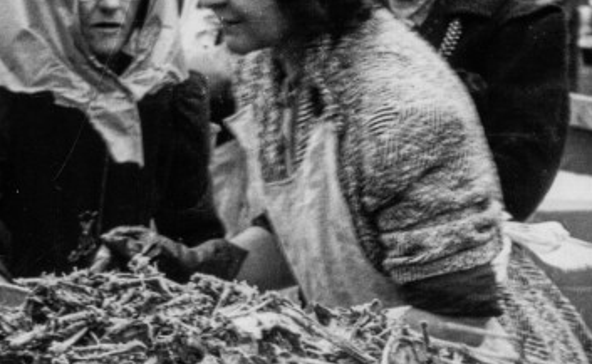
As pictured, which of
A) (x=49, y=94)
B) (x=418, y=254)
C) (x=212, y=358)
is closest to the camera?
(x=212, y=358)

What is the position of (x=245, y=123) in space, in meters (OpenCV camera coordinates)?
(-0.09, -0.11, 3.25)

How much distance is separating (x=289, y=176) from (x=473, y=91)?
4.13ft

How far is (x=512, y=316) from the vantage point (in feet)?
10.4

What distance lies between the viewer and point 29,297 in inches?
109

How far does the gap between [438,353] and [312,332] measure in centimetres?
18

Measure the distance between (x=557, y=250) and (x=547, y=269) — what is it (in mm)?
2716

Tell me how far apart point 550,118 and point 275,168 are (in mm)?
1278

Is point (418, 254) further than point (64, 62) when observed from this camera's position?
No

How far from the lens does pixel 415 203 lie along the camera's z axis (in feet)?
9.36

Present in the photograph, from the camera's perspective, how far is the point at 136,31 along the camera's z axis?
13.5 ft

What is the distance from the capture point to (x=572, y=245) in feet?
11.1

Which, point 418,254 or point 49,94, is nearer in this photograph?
point 418,254

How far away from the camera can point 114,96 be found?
4.01 meters

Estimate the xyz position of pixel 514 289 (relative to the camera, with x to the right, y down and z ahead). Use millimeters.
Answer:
(396, 195, 3238)

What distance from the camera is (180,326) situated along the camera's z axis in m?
2.50

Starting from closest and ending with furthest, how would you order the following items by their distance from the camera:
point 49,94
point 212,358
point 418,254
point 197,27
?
1. point 212,358
2. point 418,254
3. point 49,94
4. point 197,27

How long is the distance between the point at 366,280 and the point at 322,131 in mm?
258

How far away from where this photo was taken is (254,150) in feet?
10.5

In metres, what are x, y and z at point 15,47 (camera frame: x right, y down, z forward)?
(-0.61, -0.29, 3.95)

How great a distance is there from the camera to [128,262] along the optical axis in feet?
10.6

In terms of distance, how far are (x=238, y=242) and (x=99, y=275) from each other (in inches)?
33.7

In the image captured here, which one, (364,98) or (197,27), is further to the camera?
(197,27)
